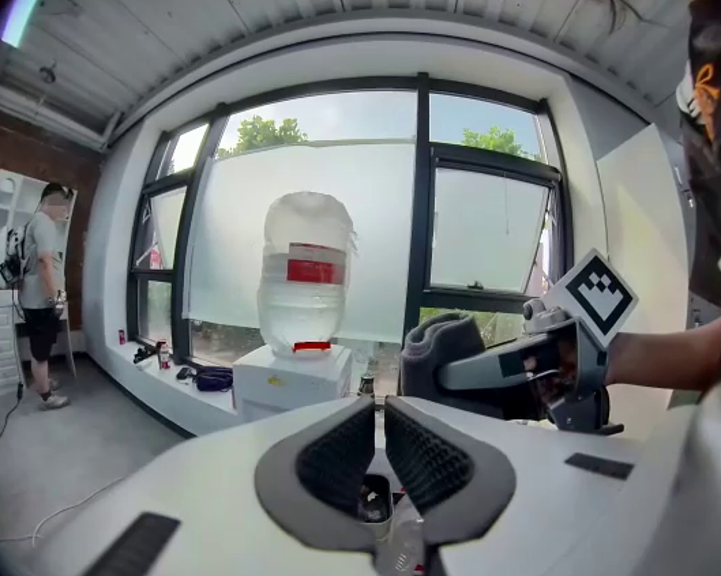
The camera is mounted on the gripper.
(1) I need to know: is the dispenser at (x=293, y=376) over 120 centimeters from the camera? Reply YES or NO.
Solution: NO
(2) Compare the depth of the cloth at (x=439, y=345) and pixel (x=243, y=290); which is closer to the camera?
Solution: cloth at (x=439, y=345)
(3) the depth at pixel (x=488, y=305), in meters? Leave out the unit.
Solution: 0.977
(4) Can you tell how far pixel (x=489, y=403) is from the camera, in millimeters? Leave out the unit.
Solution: 155
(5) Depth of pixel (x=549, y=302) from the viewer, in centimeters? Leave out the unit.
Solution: 16.3
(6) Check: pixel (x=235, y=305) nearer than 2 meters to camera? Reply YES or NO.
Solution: YES
